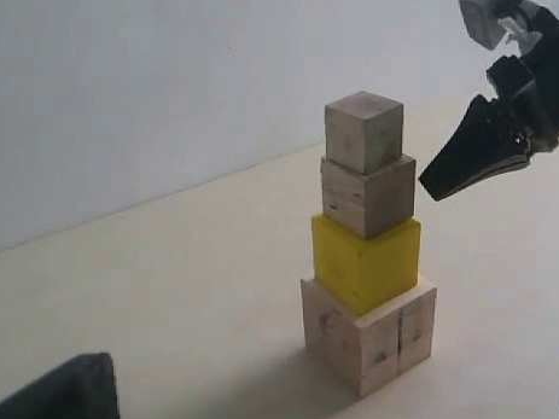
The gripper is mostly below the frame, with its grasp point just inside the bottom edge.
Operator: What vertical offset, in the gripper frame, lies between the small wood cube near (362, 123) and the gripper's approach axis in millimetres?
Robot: up 10 mm
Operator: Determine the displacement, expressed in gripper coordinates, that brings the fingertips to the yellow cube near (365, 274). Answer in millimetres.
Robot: right 16 mm / down 100 mm / forward 291 mm
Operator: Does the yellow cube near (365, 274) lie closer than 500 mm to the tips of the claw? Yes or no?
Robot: yes
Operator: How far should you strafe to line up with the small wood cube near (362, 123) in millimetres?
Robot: right 13 mm
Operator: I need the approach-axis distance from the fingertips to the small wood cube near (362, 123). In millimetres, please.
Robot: approx. 283 mm
